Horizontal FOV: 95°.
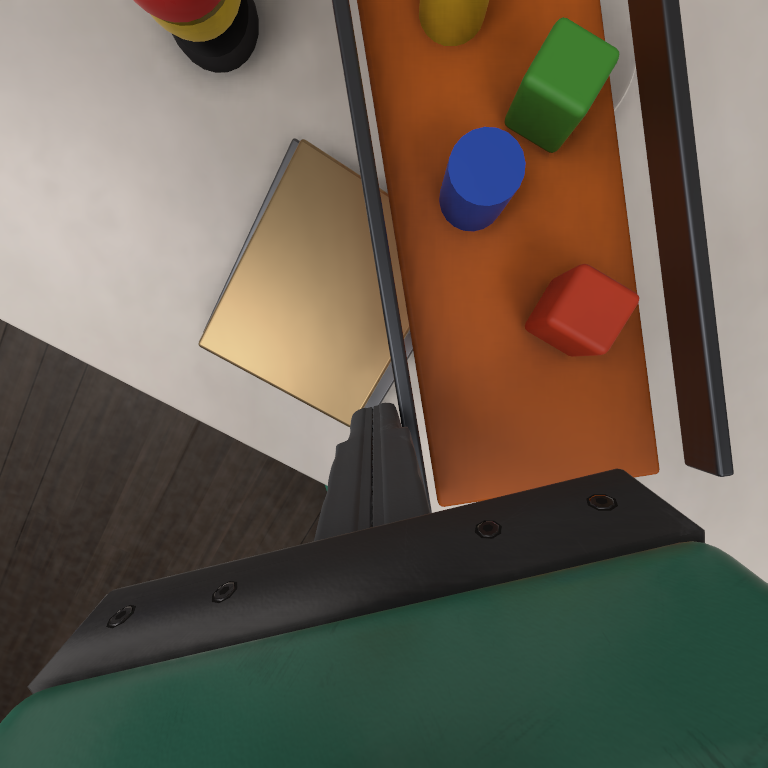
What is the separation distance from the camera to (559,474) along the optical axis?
0.670 ft

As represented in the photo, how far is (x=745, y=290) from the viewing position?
36.9 cm

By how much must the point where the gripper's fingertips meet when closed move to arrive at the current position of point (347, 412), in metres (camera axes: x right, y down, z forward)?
(-0.032, 0.005, 0.149)

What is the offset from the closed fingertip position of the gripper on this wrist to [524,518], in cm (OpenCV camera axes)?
(2.8, 0.2, -12.0)

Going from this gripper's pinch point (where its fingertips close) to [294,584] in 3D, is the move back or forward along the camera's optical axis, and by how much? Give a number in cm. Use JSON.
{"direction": "back", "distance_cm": 12.1}

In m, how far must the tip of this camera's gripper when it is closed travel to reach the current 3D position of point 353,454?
0.054

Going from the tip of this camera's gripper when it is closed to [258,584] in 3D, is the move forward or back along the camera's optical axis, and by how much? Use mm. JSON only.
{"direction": "back", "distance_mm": 119}

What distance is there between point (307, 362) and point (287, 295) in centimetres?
6.2

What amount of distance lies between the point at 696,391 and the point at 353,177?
0.283 m

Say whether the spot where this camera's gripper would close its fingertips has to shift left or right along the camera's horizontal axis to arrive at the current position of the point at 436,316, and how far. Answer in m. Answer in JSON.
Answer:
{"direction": "right", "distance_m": 0.033}

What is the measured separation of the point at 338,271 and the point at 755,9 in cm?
43.4

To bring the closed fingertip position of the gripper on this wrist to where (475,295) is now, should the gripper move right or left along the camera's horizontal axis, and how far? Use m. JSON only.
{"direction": "right", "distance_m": 0.055}

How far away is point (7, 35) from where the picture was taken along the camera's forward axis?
30.8 centimetres

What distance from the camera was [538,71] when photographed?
0.160 m

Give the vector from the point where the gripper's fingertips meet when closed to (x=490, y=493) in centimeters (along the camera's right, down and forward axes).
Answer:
(6.5, 4.1, 2.1)

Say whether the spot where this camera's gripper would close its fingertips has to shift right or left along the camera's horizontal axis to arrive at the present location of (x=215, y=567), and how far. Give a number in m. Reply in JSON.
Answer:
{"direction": "left", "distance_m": 0.032}

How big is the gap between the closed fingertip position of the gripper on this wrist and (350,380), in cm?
14.9

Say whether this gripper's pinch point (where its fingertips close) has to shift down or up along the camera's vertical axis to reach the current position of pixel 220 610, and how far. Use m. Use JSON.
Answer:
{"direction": "down", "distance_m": 0.018}

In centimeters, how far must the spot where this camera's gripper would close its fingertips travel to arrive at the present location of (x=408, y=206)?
12.4

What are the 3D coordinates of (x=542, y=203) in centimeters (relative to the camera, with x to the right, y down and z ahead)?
(8.8, -10.0, 19.6)
